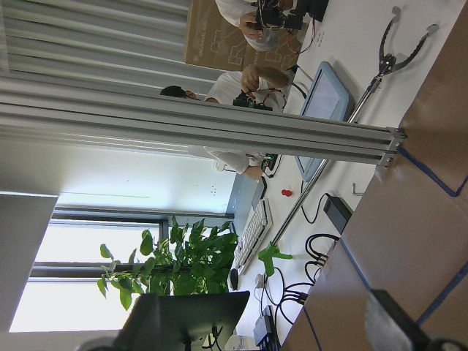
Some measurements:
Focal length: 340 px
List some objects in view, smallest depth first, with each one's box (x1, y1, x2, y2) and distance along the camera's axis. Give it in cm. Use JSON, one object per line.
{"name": "black power adapter", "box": [323, 194, 352, 234], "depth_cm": 82.9}
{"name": "blue tablet", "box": [295, 61, 354, 181], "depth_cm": 92.1}
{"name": "white keyboard", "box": [234, 198, 273, 274], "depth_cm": 135.9}
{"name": "black computer mouse", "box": [228, 268, 238, 290], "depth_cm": 166.0}

